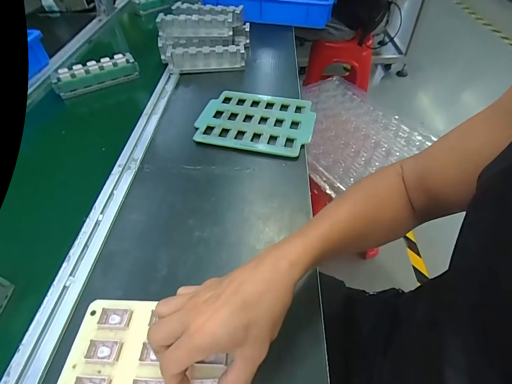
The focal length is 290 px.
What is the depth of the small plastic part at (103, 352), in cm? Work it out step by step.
Edge pixels: (86, 349), (120, 351)
Physical size ≈ 3.4 cm
Size in the image = √((120 - 86)² + (351 - 349)²) = 34 px
Depth = focal length · physical size / size in the image = 290 · 3.4 / 34 = 29.0 cm
